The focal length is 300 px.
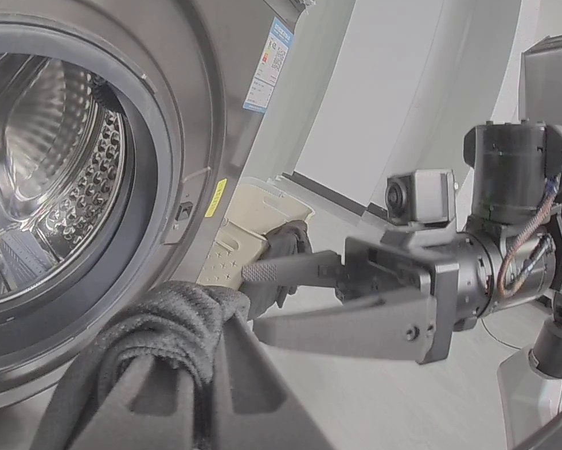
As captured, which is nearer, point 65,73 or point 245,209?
point 65,73

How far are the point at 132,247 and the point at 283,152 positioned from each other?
201.1 cm

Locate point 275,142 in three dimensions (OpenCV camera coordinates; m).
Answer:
(-0.025, -0.552, 1.992)

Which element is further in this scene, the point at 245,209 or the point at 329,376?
the point at 245,209

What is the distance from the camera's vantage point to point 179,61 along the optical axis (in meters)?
0.215

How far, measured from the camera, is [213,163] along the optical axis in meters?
0.347

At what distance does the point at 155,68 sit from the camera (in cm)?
19.8

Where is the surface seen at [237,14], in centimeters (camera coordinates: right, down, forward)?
(-3.2, -19.5, 23.1)

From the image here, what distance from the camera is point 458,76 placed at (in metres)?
2.066

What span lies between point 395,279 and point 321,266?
2.18 inches

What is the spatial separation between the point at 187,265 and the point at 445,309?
0.354 metres

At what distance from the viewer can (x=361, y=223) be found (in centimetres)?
242.1

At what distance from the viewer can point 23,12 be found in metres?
0.089

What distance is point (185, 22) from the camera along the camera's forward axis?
0.192 m

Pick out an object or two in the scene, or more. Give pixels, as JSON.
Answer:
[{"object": "garment", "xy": [160, 329]}]

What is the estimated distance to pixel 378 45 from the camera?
6.977ft

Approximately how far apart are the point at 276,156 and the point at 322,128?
1.949 ft

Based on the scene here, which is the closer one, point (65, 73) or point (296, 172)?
point (65, 73)
